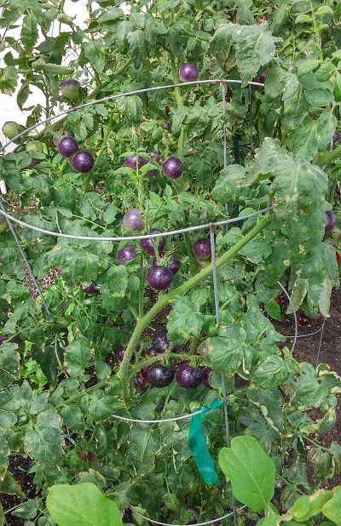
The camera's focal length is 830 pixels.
- Camera-to-broad leaf in foreground located at 249,471 range? Tell me briefly.
- I'd say 1.01 m.
- If you measured straight from the cluster of purple tomatoes located at 165,371 to the broad leaf in foreground located at 249,471 with a ruler, what would you get? Tell me briefly.
- About 0.37 m apart.
- Tell me the distance from the camera to the teal plastic tie located at 202,445. Tell me briefly.
- About 1.30 m from the camera.
- Find the distance between the cluster of purple tomatoes located at 165,371 and the camera. Answer in a sentence.
- The camera is 1.35 m from the cluster of purple tomatoes located at 165,371.
